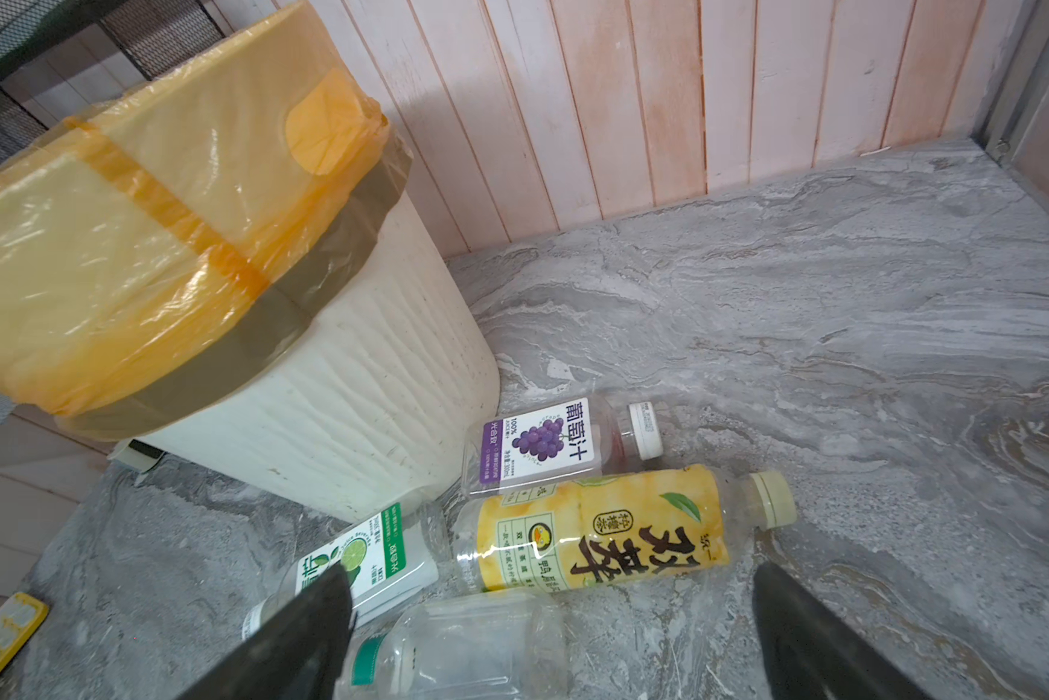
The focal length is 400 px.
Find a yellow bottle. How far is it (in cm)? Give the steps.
Pixel: (612, 529)
Opposite edges: (454, 551), (794, 503)
Size in the image = √((794 - 454)² + (551 - 503)²) = 343 px
True size ≈ 21.2 cm
Depth = focal length · true size / size in the image = 400 · 21.2 / 343 = 24.7 cm
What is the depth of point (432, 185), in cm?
56.5
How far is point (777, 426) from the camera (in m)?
0.304
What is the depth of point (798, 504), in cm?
27.0
